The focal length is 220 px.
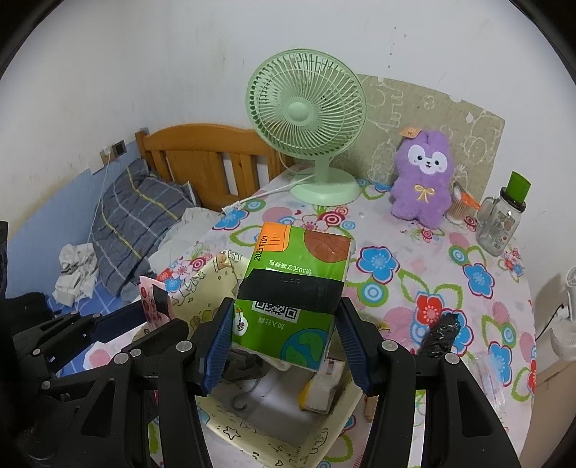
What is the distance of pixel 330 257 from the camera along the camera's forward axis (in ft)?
0.373

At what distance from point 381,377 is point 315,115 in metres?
0.359

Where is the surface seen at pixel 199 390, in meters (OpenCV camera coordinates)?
(-0.030, 0.050, 0.061)

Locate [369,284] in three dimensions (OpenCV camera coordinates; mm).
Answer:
(128, 58, 322)

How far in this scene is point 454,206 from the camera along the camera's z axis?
39.8 cm

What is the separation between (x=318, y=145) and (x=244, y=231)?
0.214 meters

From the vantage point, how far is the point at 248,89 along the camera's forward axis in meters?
0.328

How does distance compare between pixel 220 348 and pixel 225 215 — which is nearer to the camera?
pixel 220 348

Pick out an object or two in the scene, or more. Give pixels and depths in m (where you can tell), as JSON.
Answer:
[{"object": "green desk fan", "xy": [305, 112], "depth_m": 0.311}, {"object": "green cap", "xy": [519, 187]}, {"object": "green tissue pack", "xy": [291, 288], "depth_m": 0.108}, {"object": "purple plush toy", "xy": [422, 183], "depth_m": 0.377}]

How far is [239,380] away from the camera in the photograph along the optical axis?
8.76 inches

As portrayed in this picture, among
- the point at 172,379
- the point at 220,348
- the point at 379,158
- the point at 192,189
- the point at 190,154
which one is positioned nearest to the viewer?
the point at 172,379

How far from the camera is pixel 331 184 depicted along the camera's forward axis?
502 mm

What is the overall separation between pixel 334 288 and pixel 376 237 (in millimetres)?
329

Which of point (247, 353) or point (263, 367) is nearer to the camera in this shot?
point (247, 353)

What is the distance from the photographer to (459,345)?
22.5cm

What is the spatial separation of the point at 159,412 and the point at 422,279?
1.248 ft

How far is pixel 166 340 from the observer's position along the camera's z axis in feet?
0.378

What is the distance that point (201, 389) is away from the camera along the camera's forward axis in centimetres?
6.1
